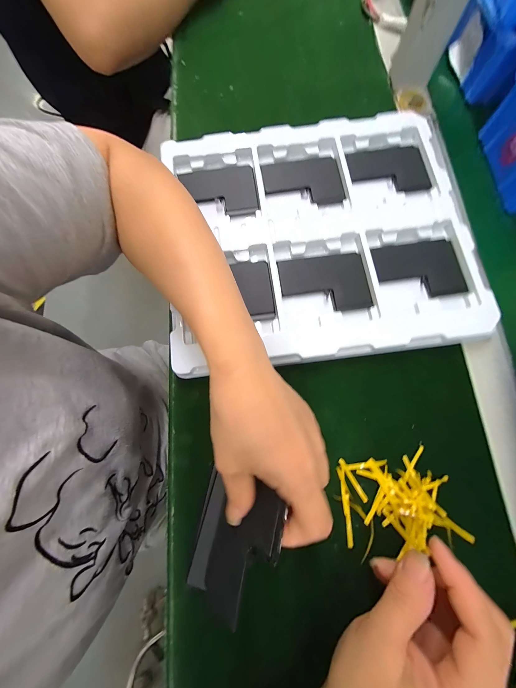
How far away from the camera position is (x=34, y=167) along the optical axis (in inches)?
5.58

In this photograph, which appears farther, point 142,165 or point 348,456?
point 348,456

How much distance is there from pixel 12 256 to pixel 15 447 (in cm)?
11.7

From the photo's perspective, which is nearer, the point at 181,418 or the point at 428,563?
the point at 428,563

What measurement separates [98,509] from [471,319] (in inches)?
14.77

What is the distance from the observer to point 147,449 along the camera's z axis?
0.950ft

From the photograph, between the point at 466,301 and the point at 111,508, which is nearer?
the point at 111,508

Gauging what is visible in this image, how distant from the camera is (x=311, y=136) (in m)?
0.279

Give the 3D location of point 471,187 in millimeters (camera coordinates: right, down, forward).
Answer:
(305, -223, 339)

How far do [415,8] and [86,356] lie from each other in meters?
0.508

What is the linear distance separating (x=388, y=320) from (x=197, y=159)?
282mm

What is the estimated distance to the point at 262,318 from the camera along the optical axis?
0.789 ft

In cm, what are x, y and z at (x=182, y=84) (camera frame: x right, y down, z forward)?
(-10.3, -35.5, 32.5)

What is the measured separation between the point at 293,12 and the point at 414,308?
49.4 centimetres

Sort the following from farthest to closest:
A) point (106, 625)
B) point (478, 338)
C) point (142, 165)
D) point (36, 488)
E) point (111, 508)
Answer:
1. point (106, 625)
2. point (478, 338)
3. point (111, 508)
4. point (142, 165)
5. point (36, 488)

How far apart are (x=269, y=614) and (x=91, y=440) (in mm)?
205

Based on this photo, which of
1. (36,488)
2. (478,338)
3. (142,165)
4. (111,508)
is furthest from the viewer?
(478,338)

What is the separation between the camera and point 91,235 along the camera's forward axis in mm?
176

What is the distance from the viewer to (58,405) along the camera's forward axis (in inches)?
6.83

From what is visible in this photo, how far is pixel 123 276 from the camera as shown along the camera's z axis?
0.821 m

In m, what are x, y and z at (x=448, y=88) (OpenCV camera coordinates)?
(0.262, -0.351, 0.326)

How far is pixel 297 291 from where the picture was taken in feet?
0.818

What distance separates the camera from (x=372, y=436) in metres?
0.226
